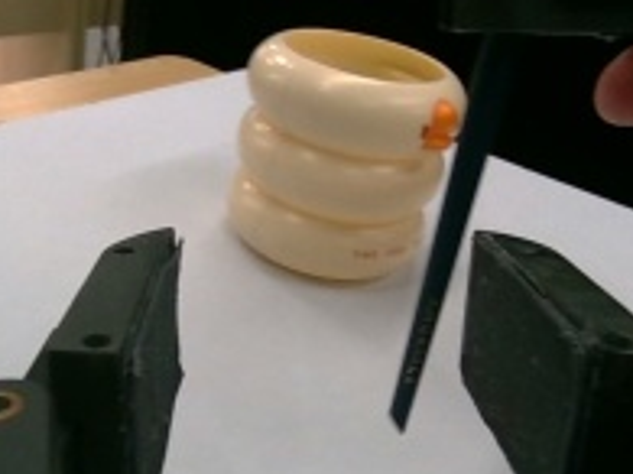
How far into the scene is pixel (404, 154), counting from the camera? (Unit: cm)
31.3 cm
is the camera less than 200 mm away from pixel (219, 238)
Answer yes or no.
no
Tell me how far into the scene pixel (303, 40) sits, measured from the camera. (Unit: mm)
355 mm
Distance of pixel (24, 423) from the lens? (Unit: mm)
64 mm
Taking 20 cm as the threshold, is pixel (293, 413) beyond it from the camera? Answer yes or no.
yes
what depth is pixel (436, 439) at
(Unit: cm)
26.7 cm
